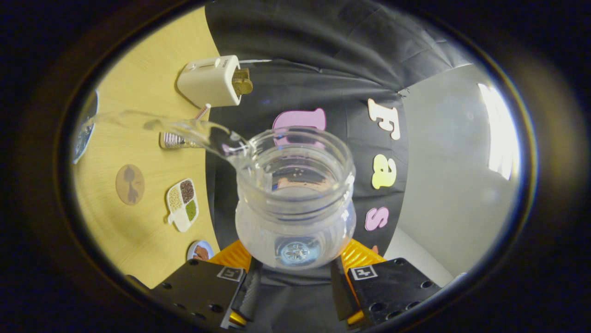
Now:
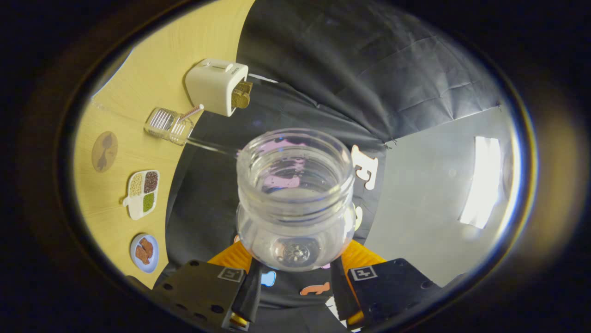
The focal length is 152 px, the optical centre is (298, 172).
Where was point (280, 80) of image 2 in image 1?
[273, 57]
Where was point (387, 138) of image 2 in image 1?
[398, 87]
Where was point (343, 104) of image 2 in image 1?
[344, 63]
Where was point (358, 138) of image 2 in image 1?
[371, 92]
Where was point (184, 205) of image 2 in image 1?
[225, 199]
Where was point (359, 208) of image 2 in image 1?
[391, 160]
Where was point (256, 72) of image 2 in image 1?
[246, 58]
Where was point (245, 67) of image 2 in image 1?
[234, 57]
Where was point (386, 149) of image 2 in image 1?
[401, 98]
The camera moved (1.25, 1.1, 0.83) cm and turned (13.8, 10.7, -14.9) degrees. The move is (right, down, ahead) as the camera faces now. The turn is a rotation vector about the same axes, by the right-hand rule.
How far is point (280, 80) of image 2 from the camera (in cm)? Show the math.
Match in image 1: (273, 57)
Lens distortion: too large to triangulate
Estimated depth ≈ 82.7 cm
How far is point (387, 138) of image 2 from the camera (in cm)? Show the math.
Match in image 1: (398, 87)
Lens distortion: too large to triangulate
Estimated depth ≈ 125.0 cm
